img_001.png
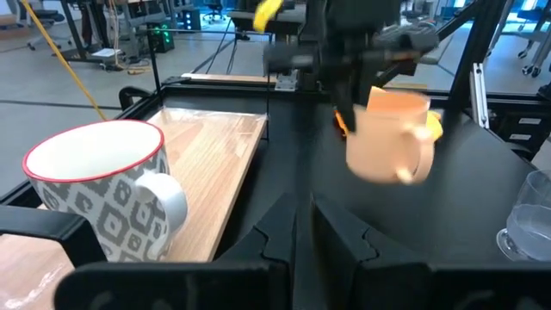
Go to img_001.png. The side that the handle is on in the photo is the left.
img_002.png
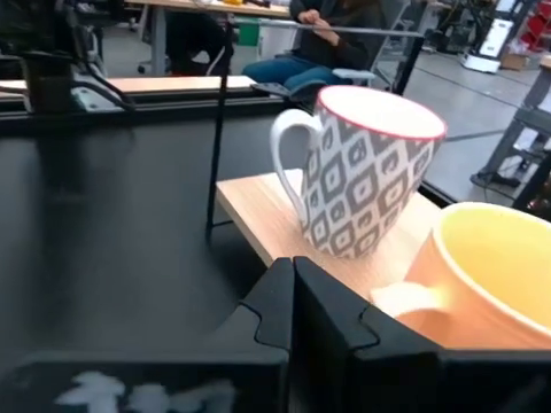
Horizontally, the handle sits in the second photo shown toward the right.
